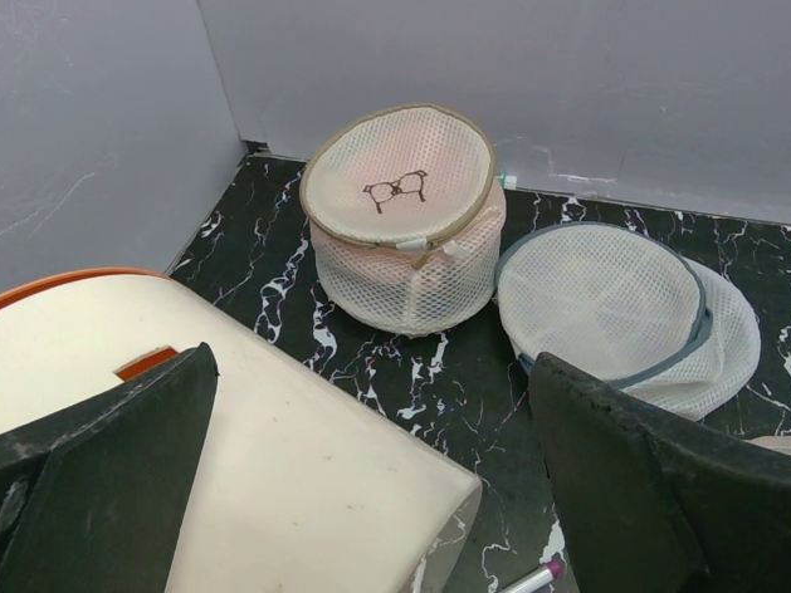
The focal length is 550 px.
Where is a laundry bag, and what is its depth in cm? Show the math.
Location: (403, 196)
Endpoints: (381, 112), (434, 332)
Apparent size = sqrt((434 - 381)**2 + (332 - 112)**2) = 226 px
True size ~ 20.3 cm
Distance = focal length * true size / apparent size = 550 * 20.3 / 226 = 49.4 cm
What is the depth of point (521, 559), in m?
0.353
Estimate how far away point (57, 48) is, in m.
0.408
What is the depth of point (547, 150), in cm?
57.2
